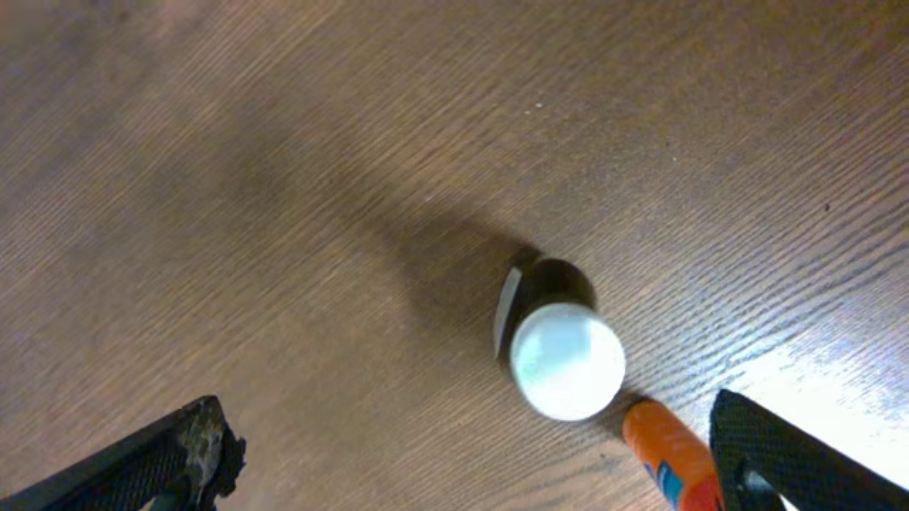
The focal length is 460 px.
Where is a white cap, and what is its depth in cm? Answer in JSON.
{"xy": [565, 359], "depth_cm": 12.8}
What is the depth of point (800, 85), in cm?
22.2
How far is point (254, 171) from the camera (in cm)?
24.5
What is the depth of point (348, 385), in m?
0.247
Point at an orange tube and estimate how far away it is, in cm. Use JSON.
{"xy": [668, 457], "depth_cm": 18.6}
